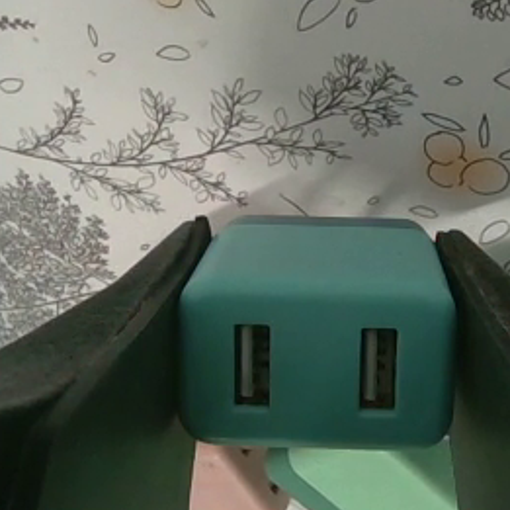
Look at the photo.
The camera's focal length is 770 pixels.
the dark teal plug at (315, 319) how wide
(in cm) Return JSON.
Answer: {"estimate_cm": 3.9}
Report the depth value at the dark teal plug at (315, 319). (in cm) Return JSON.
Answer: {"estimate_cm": 10.9}
